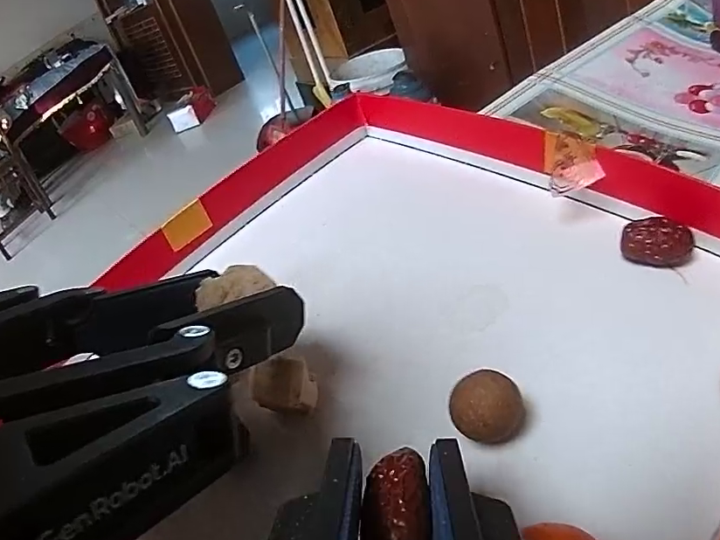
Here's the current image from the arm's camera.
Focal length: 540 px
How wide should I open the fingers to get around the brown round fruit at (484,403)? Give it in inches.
approx. 0.8 inches
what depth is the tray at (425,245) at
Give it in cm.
approx. 22.7 centimeters
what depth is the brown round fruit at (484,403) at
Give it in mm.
approx. 145 millimeters
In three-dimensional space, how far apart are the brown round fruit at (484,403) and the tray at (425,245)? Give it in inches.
approx. 3.9 inches
